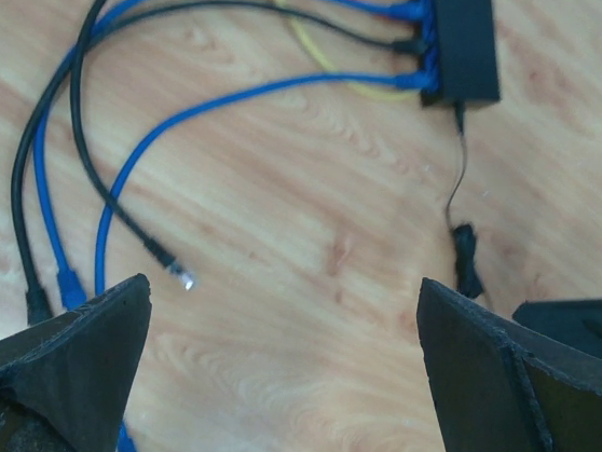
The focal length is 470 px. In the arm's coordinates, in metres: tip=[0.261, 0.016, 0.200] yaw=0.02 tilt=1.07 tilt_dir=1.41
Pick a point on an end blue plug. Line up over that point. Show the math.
End blue plug: pixel (69, 283)
Going straight down, the gripper lands at: (195, 297)
Offset right in the picture ≈ -0.081 m
Offset up in the picture ≈ 0.008 m
Picture right, in the arm's axes = (cos(yaw), sin(yaw)) = (cos(0.02), sin(0.02)) = (1.000, 0.020)
Picture up, in the arm's axes = (-sin(yaw), cos(yaw)) = (-0.020, 1.000)
Move = offset right × picture right + offset up × picture up = -0.081 × (1.000, 0.020) + 0.008 × (-0.020, 1.000) = (-0.081, 0.006) m
New position = tip + move = (0.261, 0.016) + (-0.081, 0.006) = (0.180, 0.022) m
Distance to move = √((-0.081)² + 0.006²) = 0.081 m
Lined up before moving (within 0.02 m)? 0.081 ≥ 0.02, so no
